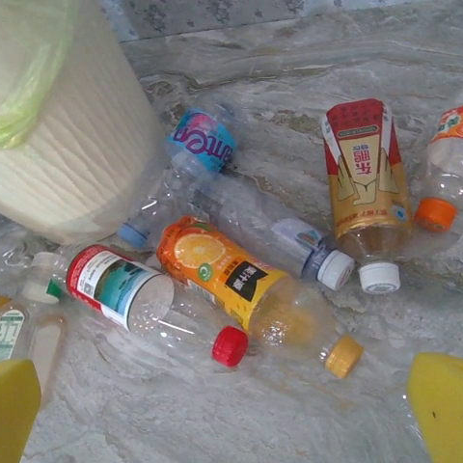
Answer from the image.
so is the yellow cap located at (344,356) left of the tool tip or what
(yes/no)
No
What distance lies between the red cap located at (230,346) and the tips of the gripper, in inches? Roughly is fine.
Around 9 in
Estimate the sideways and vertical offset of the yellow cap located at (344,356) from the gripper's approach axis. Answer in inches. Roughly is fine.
Right by 4 in and down by 5 in
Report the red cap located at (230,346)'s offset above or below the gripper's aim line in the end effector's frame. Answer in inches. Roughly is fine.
Down by 6 in
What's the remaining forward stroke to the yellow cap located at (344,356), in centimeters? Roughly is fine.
Around 14 cm
